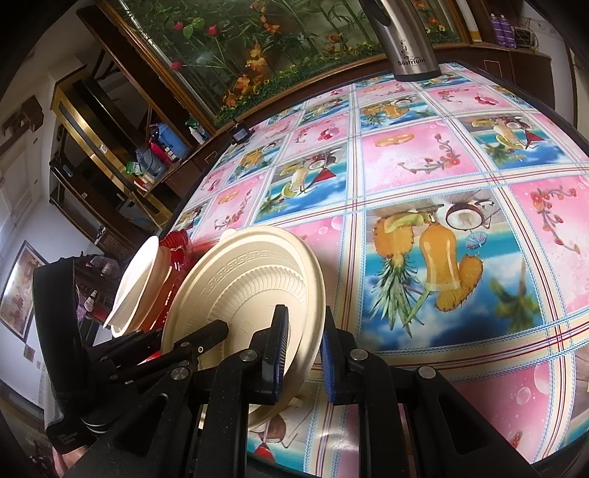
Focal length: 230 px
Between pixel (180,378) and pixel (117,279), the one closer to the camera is pixel (180,378).
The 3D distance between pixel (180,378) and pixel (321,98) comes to 67.1 cm.
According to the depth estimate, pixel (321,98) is 52.5 cm from the camera.
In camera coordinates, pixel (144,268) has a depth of 20.6 cm.
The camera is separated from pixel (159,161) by 159.1 cm.
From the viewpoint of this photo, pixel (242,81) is 106.7 cm away.
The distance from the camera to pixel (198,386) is 6.4 cm.
